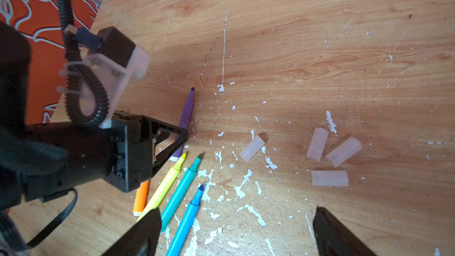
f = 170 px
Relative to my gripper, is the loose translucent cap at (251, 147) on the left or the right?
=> right
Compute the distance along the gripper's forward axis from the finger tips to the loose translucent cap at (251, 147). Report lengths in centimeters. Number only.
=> 13.0
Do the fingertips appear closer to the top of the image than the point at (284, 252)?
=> yes
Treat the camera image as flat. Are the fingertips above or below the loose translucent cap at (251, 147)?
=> below
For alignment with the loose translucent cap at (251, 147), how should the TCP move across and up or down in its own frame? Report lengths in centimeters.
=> right: 1.7, down: 4.7
